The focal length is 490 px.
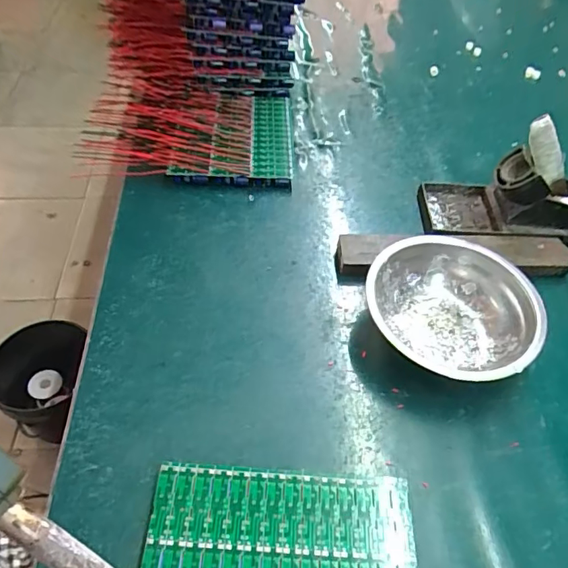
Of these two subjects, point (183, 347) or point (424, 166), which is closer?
point (183, 347)

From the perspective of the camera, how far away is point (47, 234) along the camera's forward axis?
52.03 inches

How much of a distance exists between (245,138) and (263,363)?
25.8 centimetres

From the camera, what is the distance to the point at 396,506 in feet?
0.959

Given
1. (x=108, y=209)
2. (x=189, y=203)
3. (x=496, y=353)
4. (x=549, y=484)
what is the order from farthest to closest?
(x=108, y=209) > (x=189, y=203) > (x=496, y=353) > (x=549, y=484)

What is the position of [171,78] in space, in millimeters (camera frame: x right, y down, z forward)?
(-130, -238, 566)

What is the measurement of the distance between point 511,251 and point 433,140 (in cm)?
18.2

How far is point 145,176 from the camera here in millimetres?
473

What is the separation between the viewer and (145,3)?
1.738ft

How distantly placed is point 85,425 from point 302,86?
0.446 m

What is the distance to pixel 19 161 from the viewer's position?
155.6 cm

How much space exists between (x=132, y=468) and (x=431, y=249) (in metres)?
0.277

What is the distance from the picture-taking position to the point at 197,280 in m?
0.408

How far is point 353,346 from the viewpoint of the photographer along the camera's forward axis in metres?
0.376

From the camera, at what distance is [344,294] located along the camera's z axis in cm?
41.0

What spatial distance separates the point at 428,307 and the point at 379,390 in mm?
90

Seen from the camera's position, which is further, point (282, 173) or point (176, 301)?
point (282, 173)

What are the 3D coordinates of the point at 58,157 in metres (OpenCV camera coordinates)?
(-0.687, -0.386, 1.490)

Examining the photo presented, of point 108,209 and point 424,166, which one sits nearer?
point 424,166

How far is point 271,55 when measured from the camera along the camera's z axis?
0.562 m

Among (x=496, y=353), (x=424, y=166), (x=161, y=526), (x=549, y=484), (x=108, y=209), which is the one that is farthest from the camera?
(x=108, y=209)

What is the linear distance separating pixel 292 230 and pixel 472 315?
6.77 inches

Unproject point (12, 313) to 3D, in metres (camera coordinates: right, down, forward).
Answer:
(-0.651, 0.070, 1.174)
